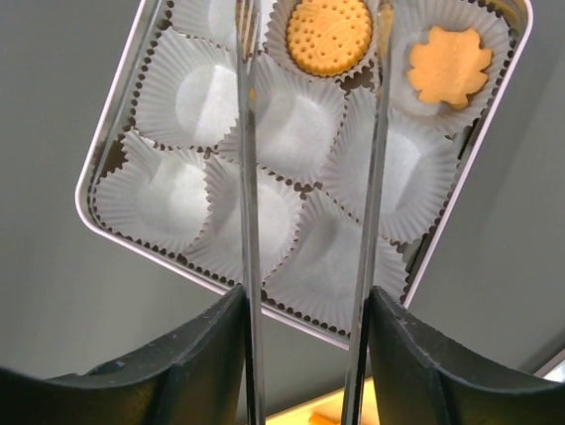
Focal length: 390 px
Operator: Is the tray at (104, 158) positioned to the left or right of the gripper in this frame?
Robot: Pretty sure it's left.
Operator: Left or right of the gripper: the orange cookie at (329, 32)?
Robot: Right for the orange cookie at (329, 32).
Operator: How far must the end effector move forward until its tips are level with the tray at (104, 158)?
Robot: That'd be 3.6 in.
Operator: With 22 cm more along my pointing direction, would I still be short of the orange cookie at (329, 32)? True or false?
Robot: False.
